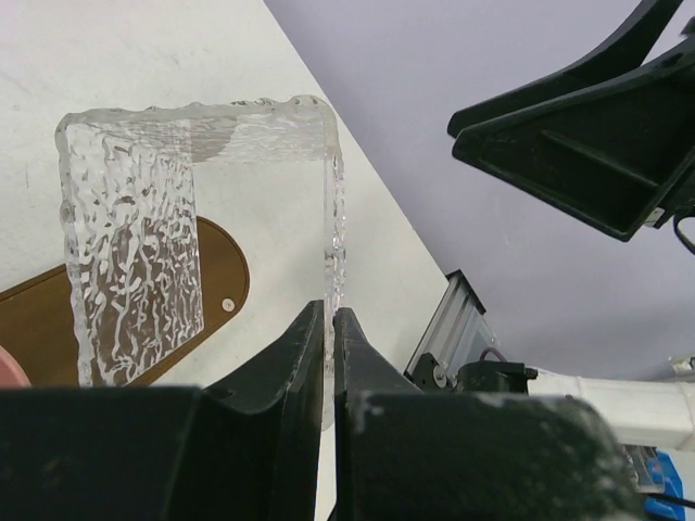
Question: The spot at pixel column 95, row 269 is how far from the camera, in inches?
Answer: That's 5.7 inches.

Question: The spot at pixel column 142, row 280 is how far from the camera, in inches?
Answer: That's 6.8 inches.

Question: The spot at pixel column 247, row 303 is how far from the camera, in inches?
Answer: That's 16.2 inches.

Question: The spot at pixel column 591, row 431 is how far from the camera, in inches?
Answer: That's 1.3 inches.

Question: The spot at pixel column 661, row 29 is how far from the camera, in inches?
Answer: That's 8.2 inches.

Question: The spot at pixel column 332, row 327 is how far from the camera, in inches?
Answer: That's 4.9 inches.

